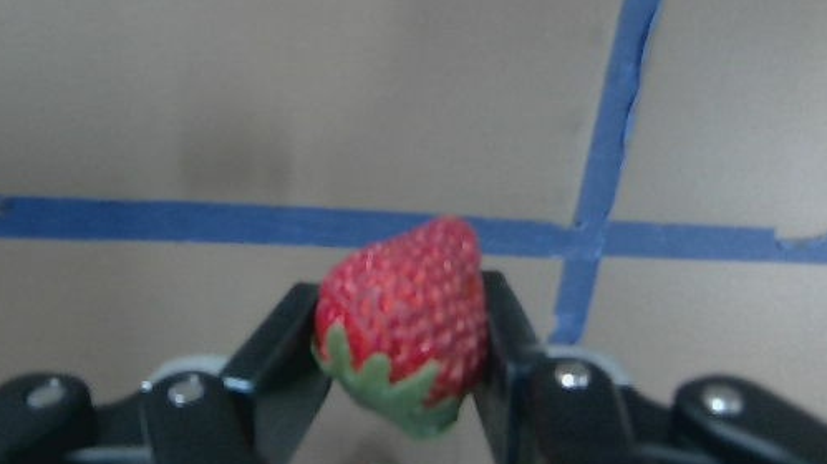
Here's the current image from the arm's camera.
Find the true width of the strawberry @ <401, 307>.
~2.8 cm.

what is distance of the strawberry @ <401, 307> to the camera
~12.7 cm.

